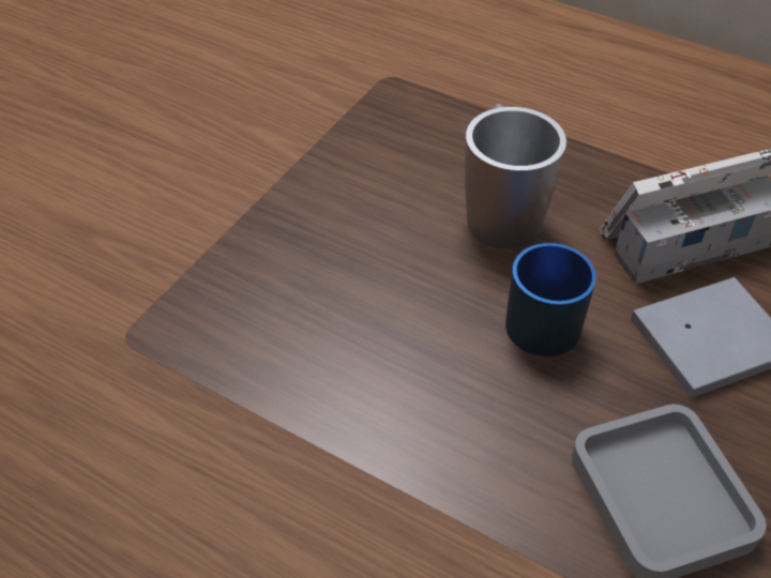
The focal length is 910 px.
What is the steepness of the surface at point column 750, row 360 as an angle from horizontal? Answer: approximately 0 deg
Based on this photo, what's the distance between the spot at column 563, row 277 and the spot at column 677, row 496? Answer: approximately 191 millimetres
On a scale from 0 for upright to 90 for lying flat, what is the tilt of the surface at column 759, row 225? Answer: approximately 0 deg
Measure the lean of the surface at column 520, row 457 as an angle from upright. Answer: approximately 90 deg
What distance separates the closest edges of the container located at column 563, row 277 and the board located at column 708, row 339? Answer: approximately 42 millimetres
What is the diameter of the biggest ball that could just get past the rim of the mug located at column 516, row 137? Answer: approximately 71 millimetres
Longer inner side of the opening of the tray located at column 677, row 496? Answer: approximately 99 millimetres
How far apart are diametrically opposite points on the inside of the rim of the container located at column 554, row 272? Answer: approximately 57 millimetres
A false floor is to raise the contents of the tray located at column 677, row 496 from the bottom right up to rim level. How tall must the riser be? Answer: approximately 13 millimetres
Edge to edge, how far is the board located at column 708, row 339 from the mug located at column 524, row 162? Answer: approximately 111 millimetres
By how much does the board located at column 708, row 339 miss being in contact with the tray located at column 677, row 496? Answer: approximately 24 millimetres
